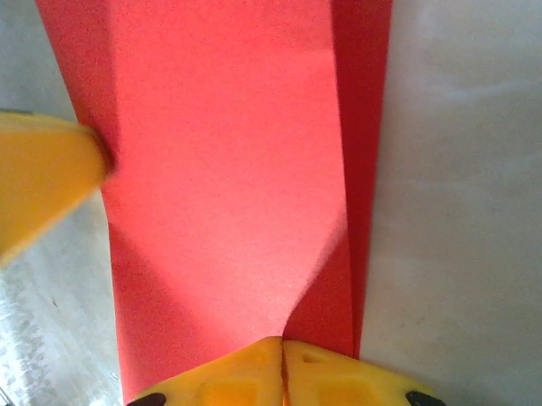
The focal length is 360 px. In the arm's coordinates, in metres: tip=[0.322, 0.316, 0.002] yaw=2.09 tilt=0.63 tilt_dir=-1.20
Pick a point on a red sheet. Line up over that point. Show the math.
Red sheet: at (210, 99)
Spot straight below the gripper: (292, 356)
Offset right in the picture ≈ -0.019 m
Offset up in the picture ≈ 0.063 m
Picture right, in the arm's axes = (cos(yaw), sin(yaw)) = (cos(2.09), sin(2.09)) = (-0.496, 0.868)
Picture up, in the arm's axes = (-sin(yaw), cos(yaw)) = (-0.868, -0.496)
Move = offset right * picture right + offset up * picture up = -0.019 * (-0.496, 0.868) + 0.063 * (-0.868, -0.496) = (-0.045, -0.048) m
Goal = tip + move = (0.322, 0.316) + (-0.045, -0.048) = (0.277, 0.268) m
Length of the move = sqrt((-0.045)^2 + (-0.048)^2) = 0.066 m
Already lined up (within 0.02 m)? 0.066 >= 0.02, so no
